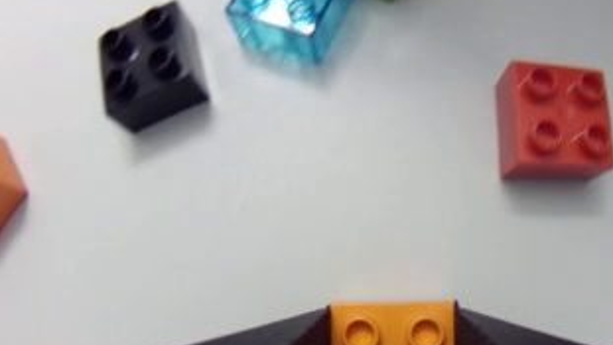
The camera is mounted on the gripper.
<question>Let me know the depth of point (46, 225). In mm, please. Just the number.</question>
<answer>146</answer>
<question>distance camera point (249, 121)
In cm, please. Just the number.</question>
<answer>14.3</answer>
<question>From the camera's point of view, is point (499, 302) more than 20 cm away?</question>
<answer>no</answer>
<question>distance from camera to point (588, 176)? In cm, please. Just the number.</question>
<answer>11.7</answer>
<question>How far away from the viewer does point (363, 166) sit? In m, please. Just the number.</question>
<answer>0.134</answer>
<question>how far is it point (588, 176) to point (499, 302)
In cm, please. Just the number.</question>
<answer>4.8</answer>
